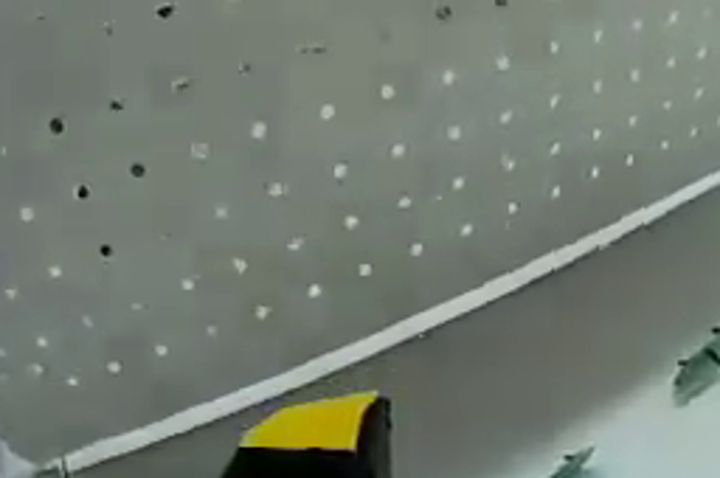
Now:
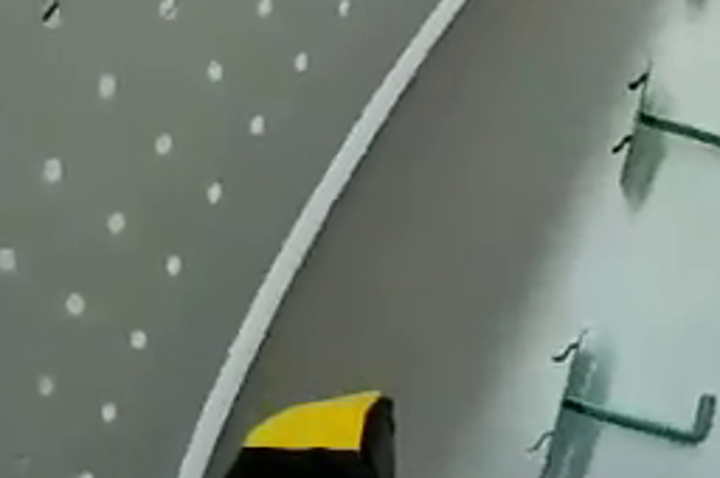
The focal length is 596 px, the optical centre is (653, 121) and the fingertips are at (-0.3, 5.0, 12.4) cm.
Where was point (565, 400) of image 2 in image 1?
out of view
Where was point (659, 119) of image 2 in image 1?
out of view
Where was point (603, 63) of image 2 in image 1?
[701, 310]
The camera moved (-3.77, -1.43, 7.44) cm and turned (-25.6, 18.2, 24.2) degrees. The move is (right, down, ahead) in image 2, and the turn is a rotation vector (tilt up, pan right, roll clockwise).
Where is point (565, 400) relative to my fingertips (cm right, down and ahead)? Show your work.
Match in image 1: out of view, so can't triangulate
Depth by eye ≈ 15.0 cm
Right of the camera ≈ -2.4 cm
Down from the camera ≈ 7.7 cm
From the fingertips = (right, down, depth) − fingertips = (-2.4, 7.7, 15.0) − (-0.3, 5.0, 12.4) = (-2.1, 2.7, 2.6) cm
Is that point where the fingertips would close? no
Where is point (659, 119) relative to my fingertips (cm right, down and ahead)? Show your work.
Match in image 1: out of view, so can't triangulate
Depth by eye ≈ 20.4 cm
Right of the camera = (x − centre x) × depth / focal length = (659 − 653) × 20.4 / 596 = 0.2 cm
Down from the camera = (y − centre y) × depth / focal length = (119 − 121) × 20.4 / 596 = -0.1 cm
From the fingertips = (right, down, depth) − fingertips = (0.2, -0.1, 20.4) − (-0.3, 5.0, 12.4) = (0.5, -5.1, 8.0) cm
Is that point where the fingertips would close? no
